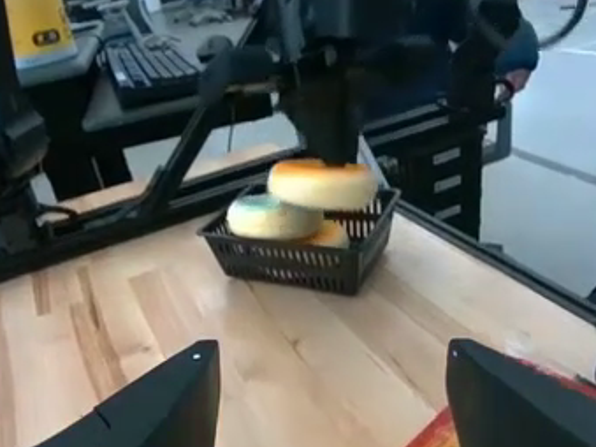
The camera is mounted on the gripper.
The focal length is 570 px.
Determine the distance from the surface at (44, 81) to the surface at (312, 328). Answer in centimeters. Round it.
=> 60 cm.
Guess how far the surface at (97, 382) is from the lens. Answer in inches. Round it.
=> 16 in.
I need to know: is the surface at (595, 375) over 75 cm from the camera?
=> No.
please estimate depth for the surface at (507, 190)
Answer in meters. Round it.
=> 2.62 m.
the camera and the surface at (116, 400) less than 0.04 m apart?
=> No.
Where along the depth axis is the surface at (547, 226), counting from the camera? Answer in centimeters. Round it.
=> 230 cm.
